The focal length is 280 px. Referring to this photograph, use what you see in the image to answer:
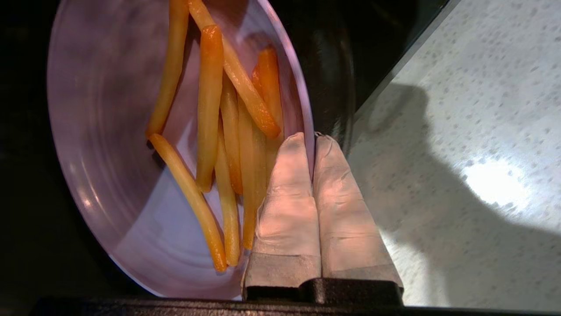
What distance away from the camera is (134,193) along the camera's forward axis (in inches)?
7.90

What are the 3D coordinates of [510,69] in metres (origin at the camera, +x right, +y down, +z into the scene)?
(0.147, -0.057, 0.176)

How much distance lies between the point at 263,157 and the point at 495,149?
0.525 ft

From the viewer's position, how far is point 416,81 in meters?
0.201

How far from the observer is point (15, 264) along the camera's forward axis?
9.17 inches

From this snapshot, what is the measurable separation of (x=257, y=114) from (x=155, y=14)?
0.331 ft

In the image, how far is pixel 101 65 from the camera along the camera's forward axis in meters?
0.176

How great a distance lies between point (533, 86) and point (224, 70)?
18.9cm

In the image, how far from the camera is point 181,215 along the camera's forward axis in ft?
0.643

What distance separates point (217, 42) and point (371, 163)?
15.6 cm

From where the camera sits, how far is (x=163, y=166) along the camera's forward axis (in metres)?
0.207

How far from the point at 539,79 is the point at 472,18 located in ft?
0.182

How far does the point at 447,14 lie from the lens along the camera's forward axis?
0.591 ft

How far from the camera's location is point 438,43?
0.189 meters

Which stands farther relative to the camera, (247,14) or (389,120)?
(389,120)

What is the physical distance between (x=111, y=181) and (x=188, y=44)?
4.30 inches

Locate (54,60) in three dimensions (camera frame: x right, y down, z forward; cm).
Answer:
(-13.2, -5.7, 16.2)

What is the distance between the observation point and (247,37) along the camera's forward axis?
0.142 m

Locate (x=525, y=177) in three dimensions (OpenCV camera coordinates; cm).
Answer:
(16.4, 1.2, 18.4)

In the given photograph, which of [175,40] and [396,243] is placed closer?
[175,40]
